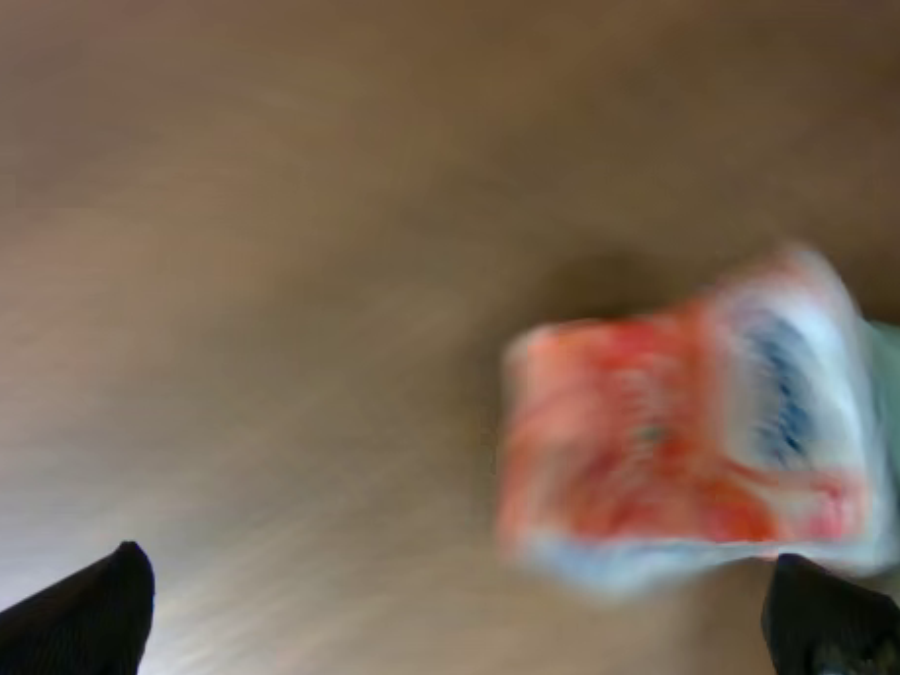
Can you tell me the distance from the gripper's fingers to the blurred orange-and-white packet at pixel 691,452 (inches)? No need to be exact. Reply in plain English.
The gap is 3 inches.
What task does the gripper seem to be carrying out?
It seems to be moving near a packet on a surface, perhaps to pick it up or just after putting it down.
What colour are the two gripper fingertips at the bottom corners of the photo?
The gripper fingertips are black.
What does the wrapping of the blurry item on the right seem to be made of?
Thin, flexible plastic
